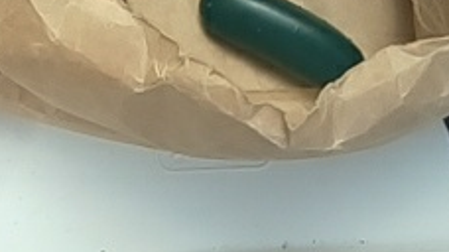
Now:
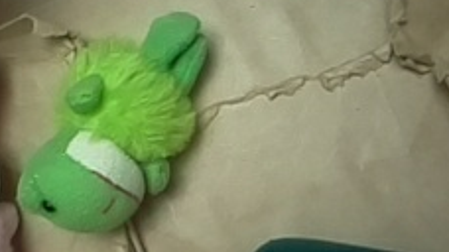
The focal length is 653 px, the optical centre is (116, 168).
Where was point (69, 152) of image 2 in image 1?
out of view
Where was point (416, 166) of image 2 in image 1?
out of view
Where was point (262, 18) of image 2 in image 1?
out of view
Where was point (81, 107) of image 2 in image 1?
out of view
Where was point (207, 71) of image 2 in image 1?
out of view
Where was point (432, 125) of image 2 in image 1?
out of view
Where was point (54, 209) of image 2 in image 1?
out of view
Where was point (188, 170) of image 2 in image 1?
out of view
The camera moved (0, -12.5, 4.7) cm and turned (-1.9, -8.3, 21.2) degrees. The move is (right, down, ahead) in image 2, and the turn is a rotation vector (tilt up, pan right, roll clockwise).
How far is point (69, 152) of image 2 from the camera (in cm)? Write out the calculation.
Match in image 1: out of view, so can't triangulate
Depth ~ 19.0 cm
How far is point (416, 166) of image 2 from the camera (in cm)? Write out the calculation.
Match in image 1: out of view, so can't triangulate
Depth ~ 20.6 cm
